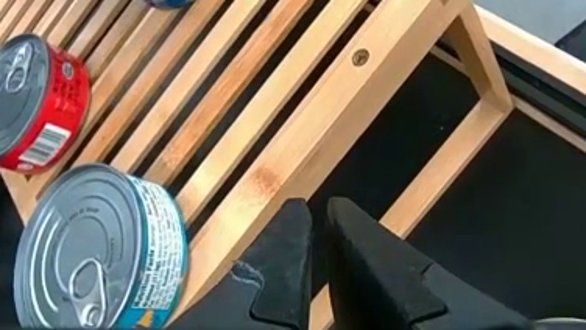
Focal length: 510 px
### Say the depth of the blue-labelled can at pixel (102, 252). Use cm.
22.4 centimetres

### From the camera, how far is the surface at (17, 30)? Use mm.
380 millimetres

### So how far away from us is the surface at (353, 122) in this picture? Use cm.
22.6 centimetres

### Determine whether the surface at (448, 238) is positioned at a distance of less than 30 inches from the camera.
Yes

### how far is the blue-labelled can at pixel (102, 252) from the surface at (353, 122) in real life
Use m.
0.125 metres

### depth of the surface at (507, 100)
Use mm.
334 millimetres

